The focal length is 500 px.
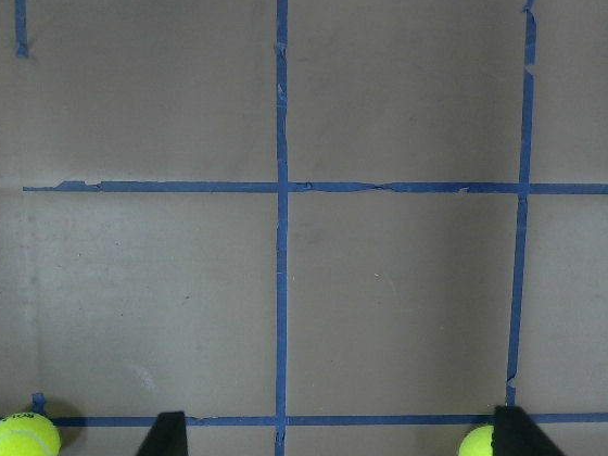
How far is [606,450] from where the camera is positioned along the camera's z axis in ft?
1.734

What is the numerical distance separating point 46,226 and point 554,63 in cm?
51.6

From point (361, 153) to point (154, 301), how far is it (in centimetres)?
25.0

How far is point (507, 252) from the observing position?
0.503m

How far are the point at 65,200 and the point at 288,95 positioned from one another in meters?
0.237

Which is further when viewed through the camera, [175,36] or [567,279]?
[567,279]

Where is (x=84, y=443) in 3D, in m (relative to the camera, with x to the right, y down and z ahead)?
(-0.225, 0.221, 0.508)

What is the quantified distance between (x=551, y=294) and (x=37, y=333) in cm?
51.7

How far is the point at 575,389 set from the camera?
0.520 m

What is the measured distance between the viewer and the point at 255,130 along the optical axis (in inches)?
19.00

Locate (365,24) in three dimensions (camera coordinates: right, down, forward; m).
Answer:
(0.058, -0.192, 0.476)

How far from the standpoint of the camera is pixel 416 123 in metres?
0.487

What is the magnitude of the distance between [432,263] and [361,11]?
0.827 ft

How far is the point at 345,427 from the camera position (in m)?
0.516

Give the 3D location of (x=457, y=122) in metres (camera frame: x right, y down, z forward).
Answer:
(0.149, -0.103, 0.488)

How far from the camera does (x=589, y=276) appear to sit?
0.508 m

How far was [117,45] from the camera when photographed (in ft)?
1.543

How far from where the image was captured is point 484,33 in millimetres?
481

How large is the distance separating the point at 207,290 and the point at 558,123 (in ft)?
1.251

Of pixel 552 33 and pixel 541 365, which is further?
pixel 541 365
